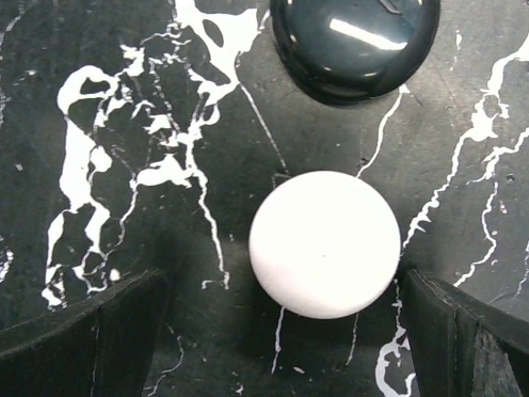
Question: Does the white case located at (324, 243) show up to the right of the hand in the frame? True or false?
Answer: true

Question: From the camera's view, is the gripper positioned to the right of the black case located at (354, 30)? True or false?
Answer: false

Question: To head to the white case located at (324, 243), should the black case located at (354, 30) move down or up in the image?
Answer: down

